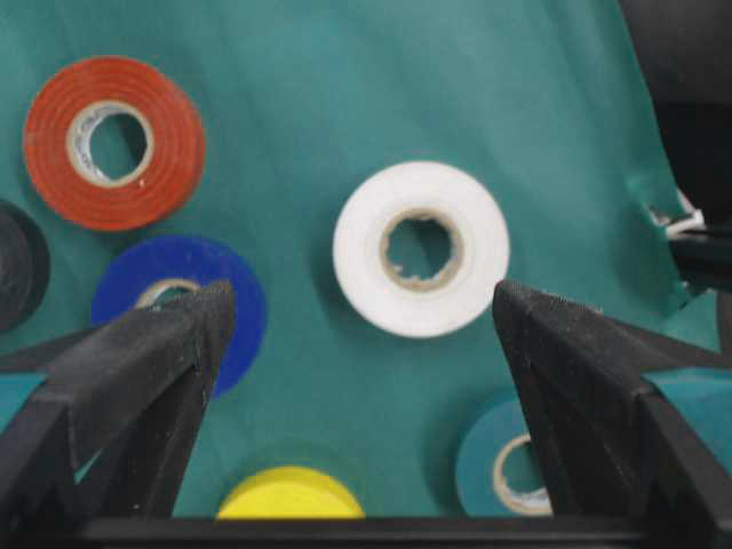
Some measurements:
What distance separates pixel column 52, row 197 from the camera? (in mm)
316 mm

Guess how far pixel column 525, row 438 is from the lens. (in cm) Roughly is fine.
33 cm

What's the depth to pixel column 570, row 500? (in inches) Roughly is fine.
5 in

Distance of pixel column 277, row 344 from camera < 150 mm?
no

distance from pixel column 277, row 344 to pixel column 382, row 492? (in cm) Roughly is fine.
9 cm

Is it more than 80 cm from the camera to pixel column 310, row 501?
no

